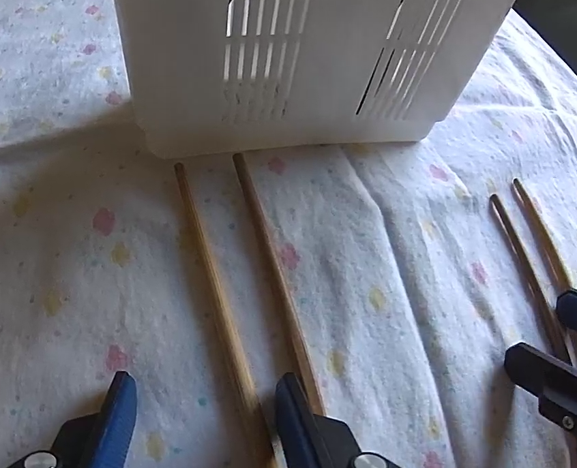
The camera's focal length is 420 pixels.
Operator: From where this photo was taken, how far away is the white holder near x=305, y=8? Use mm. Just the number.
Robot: 113
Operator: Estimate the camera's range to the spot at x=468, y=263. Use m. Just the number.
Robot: 0.165
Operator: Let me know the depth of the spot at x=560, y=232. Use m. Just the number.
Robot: 0.190
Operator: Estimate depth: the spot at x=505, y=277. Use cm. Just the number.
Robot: 16.6
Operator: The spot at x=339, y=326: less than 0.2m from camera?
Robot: yep
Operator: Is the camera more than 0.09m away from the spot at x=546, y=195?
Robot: yep
